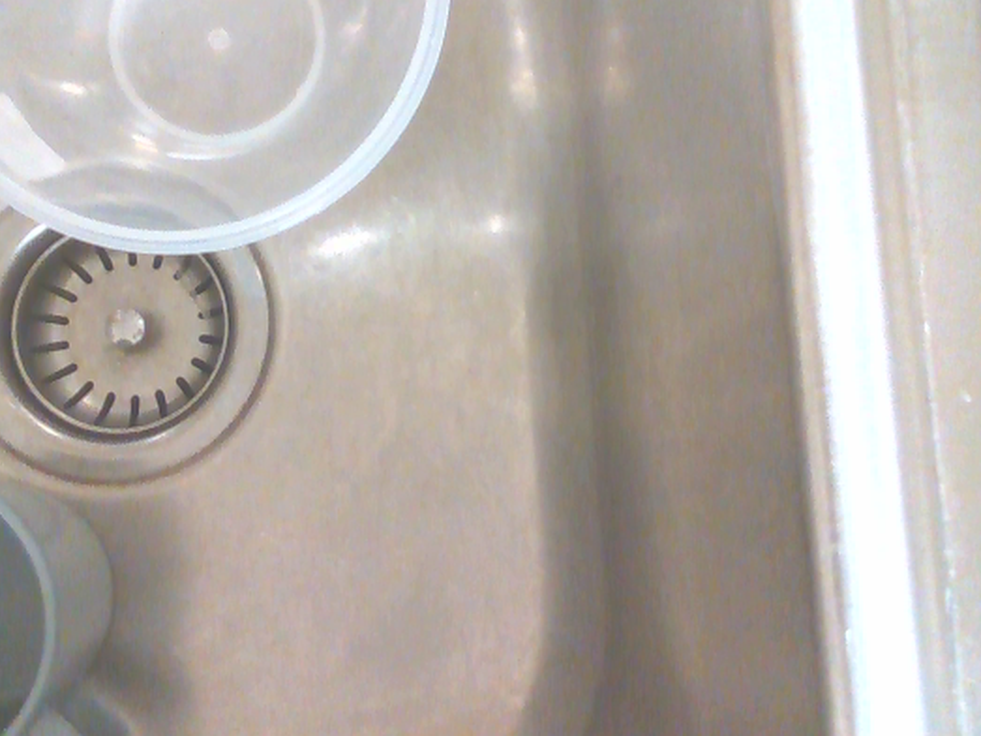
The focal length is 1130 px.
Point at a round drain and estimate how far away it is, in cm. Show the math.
Pixel: (119, 333)
Opposite edges: (12, 329), (226, 356)
Span in the image = √((226 - 12)² + (356 - 329)²) = 216 px
Real span ≈ 7.6 cm
Depth = focal length × real span / span in the image = 1130 × 7.6 / 216 = 39.8 cm
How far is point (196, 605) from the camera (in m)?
0.39
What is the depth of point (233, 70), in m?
0.39
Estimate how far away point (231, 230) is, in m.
0.31
